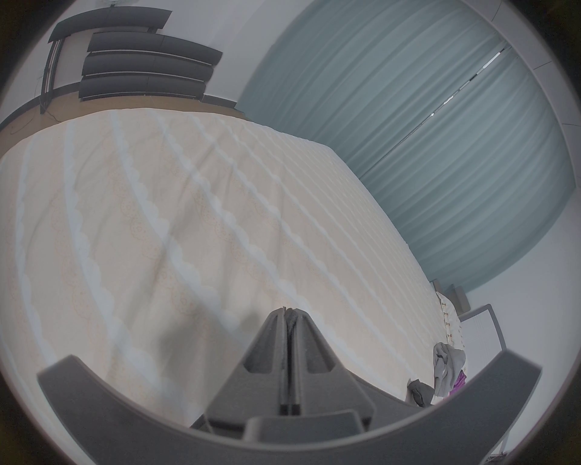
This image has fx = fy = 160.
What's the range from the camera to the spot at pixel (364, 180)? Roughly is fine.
128 cm.
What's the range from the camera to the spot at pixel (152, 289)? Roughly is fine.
10 cm.
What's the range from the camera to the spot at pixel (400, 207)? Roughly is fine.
120 cm.
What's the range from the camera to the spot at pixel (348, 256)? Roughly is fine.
32 cm.
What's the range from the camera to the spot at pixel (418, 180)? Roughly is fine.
105 cm.
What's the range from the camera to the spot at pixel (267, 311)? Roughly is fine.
15 cm.
